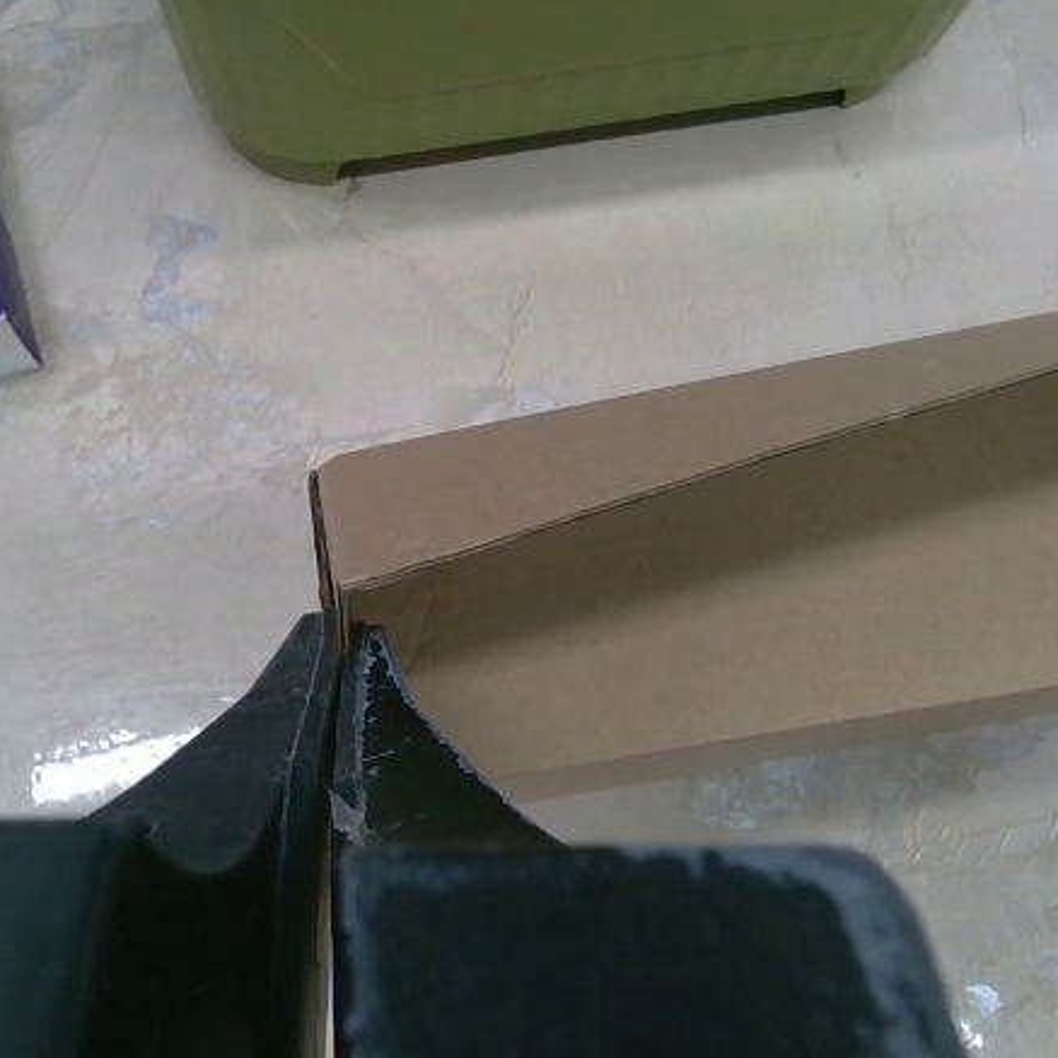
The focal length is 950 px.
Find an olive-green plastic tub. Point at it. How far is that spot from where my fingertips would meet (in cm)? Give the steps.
Where the fingertips would meet: at (345, 642), depth ≈ 14.8 cm
Olive-green plastic tub: at (346, 30), depth ≈ 32.4 cm
Ahead = object depth - fingertip depth = 32.4 - 14.8 = 17.6 cm
Right of the fingertips ≈ -0.9 cm
Down from the fingertips ≈ -18.2 cm
Distance = √(ahead² + right² + down²) = √(17.6² + (-0.9)² + (-18.2)²) = 25.3 cm
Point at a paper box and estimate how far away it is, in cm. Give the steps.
Pixel: (803, 556)
Edges: (726, 378), (794, 751)
Size in pixels = √((794 - 726)² + (751 - 378)²) = 379 px
Real size ≈ 6.9 cm
Depth = focal length × real size / size in pixels = 950 × 6.9 / 379 = 17.3 cm
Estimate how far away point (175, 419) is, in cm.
38.0
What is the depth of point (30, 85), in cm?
44.2
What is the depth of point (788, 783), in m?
0.33
